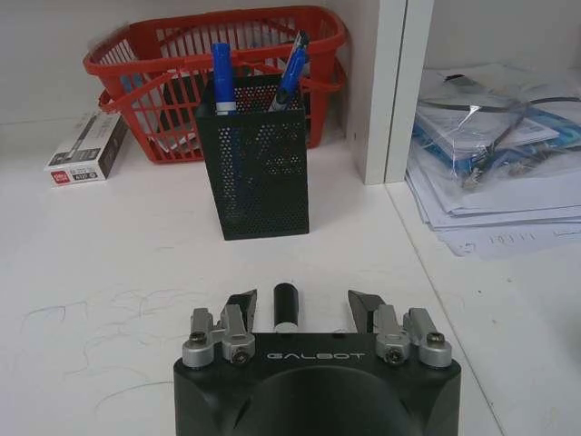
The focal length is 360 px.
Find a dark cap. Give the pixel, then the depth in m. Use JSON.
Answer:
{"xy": [286, 306], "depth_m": 0.227}

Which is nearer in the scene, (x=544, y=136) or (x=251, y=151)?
(x=251, y=151)

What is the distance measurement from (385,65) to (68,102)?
45.4 centimetres

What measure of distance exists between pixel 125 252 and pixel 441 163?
28.9cm

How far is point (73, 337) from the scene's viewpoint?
9.34 inches

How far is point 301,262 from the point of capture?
10.74 inches

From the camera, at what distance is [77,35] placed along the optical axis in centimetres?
44.9

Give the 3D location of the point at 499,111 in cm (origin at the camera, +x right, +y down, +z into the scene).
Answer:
(20.9, -10.6, 34.5)

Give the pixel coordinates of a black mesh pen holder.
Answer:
(257, 173)

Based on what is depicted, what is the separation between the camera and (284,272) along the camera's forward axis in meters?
0.266

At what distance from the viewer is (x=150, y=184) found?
37.0cm

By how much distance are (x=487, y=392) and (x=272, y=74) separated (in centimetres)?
25.6

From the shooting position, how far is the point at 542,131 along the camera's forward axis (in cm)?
33.7

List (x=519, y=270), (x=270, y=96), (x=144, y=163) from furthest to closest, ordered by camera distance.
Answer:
(x=144, y=163) > (x=270, y=96) > (x=519, y=270)

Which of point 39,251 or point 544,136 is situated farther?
point 544,136

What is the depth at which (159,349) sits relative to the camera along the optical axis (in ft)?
0.742

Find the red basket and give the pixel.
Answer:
(181, 54)

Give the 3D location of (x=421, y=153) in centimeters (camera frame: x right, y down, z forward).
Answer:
(13.0, -6.3, 34.0)

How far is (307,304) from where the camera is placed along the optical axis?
24.3 centimetres

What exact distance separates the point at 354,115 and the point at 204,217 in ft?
0.582
